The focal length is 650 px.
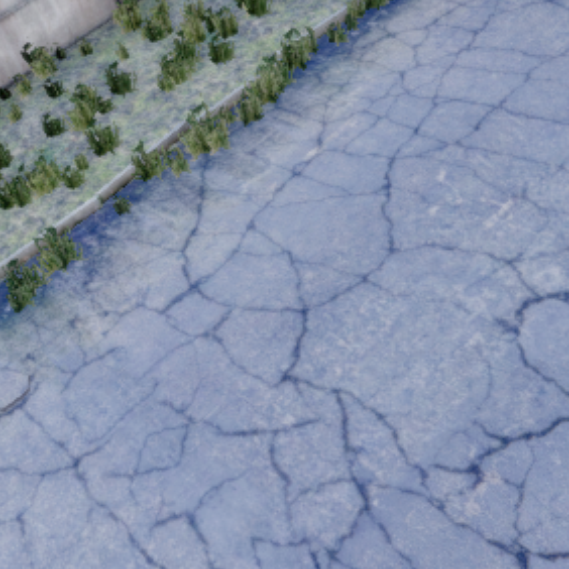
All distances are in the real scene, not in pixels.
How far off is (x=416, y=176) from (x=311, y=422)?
2867mm

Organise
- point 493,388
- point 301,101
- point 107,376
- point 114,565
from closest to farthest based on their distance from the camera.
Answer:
point 114,565 < point 493,388 < point 107,376 < point 301,101

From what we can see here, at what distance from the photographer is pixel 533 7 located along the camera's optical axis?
326 inches

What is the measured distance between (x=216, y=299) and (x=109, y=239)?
1.62 meters

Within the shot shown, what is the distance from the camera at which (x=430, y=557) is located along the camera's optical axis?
4290 mm

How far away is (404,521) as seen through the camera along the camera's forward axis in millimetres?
4455

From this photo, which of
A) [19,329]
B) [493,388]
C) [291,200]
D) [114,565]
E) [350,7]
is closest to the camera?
[114,565]

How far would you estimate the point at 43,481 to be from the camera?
16.2 ft

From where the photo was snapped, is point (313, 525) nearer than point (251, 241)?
Yes

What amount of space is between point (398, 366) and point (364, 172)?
7.77 ft

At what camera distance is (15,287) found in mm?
6349

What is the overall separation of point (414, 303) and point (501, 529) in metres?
1.90

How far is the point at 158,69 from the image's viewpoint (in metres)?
8.99

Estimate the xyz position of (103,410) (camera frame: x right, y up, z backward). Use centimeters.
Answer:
(-156, -108, -533)

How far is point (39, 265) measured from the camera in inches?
263

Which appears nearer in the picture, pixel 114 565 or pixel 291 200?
pixel 114 565

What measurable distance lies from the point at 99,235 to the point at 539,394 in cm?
443

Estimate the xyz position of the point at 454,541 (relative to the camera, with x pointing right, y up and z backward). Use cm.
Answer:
(103, -163, -434)

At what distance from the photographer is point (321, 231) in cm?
636

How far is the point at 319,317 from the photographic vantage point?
5670mm

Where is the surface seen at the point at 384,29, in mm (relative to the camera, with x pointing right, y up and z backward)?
(1176, 3220, -8564)

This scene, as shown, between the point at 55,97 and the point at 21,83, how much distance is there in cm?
63

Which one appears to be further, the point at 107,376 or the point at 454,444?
the point at 107,376
